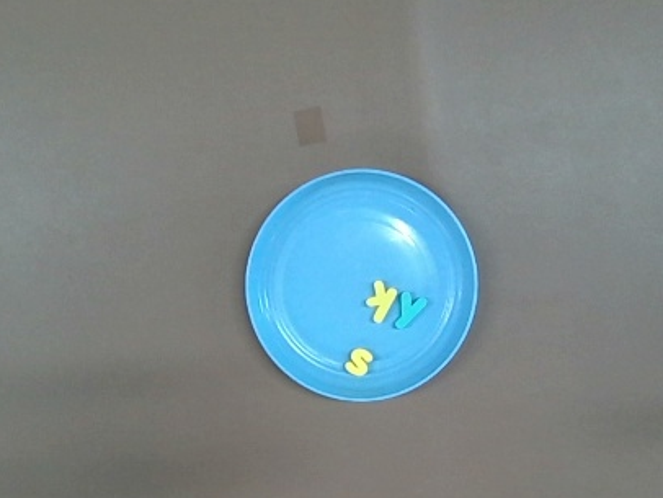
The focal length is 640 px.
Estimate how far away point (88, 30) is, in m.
0.53
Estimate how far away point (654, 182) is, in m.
0.55
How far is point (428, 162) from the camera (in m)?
0.55
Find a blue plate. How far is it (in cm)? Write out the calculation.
Location: (324, 270)
Opposite edges: (245, 284), (477, 284)
Apparent size = 477 - 245 = 232 px
Actual size ≈ 19.7 cm
Depth = focal length · actual size / apparent size = 640 · 19.7 / 232 = 54.3 cm
